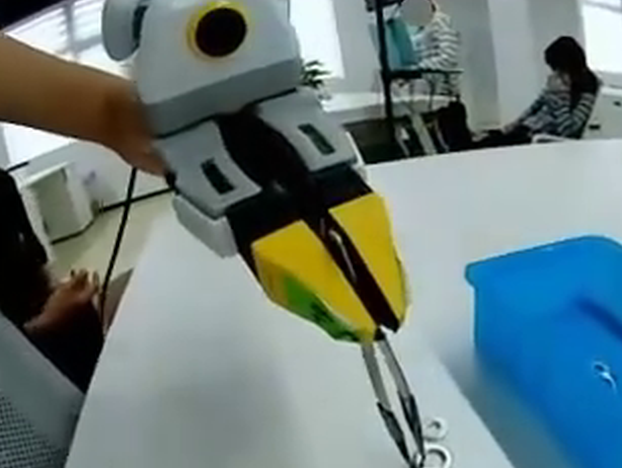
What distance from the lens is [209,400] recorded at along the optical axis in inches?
9.59

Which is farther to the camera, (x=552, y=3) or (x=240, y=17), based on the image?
(x=552, y=3)

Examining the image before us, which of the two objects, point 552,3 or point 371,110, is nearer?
point 371,110

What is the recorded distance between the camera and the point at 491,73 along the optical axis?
168.49 inches

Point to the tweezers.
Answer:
(394, 396)

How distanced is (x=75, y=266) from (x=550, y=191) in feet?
10.51

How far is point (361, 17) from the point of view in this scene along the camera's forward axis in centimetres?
411.1

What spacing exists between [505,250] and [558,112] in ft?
6.23

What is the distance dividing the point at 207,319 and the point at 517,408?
246mm

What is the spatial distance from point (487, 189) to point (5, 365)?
570mm

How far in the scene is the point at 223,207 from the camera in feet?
0.51

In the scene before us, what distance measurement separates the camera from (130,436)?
0.721ft

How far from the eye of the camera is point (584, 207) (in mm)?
446

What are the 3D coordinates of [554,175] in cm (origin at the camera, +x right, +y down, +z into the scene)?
(37.0, -10.3, 58.3)

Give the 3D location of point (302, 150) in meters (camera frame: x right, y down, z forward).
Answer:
(-0.003, -0.034, 0.175)

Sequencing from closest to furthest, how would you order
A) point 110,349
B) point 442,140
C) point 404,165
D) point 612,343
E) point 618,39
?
point 612,343 < point 110,349 < point 404,165 < point 442,140 < point 618,39

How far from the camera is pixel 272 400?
0.772ft

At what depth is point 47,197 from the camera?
11.670ft
